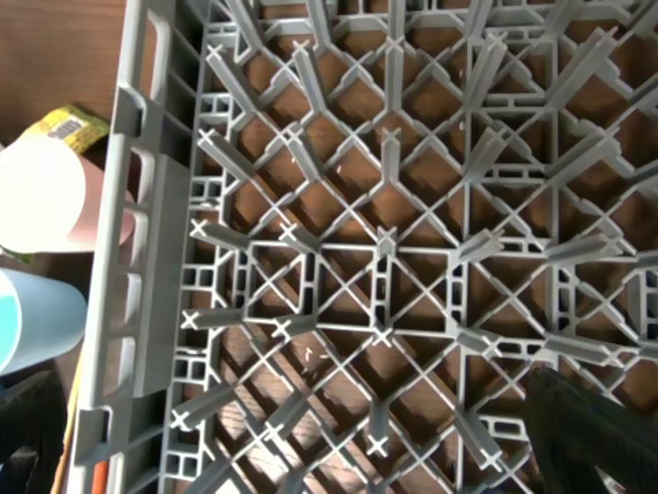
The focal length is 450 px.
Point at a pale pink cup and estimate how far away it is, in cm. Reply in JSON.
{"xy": [43, 180], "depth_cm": 28.6}
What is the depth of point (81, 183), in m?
0.279
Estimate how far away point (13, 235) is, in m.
0.282
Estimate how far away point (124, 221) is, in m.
0.294
